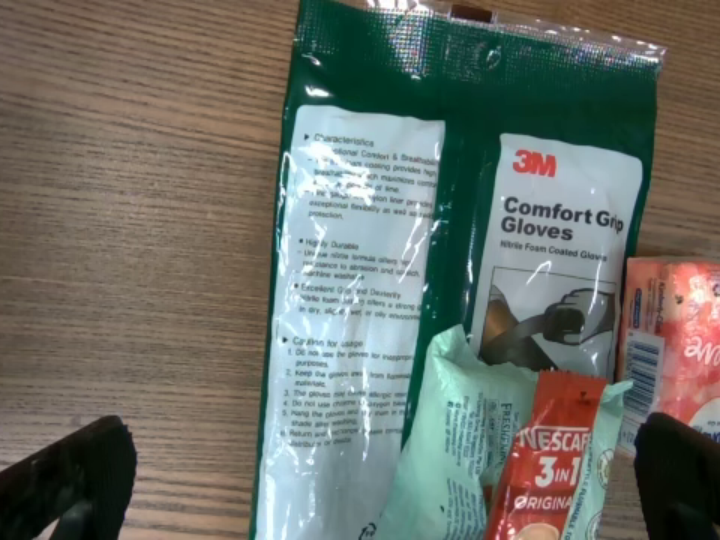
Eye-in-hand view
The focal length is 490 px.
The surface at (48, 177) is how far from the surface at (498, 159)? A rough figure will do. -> About 0.15 meters apart.
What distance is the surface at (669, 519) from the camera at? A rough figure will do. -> The camera is 0.08 meters from the surface at (669, 519).
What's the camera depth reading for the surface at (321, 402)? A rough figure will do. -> About 0.17 meters.
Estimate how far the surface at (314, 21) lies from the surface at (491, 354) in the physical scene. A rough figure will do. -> roughly 0.13 meters
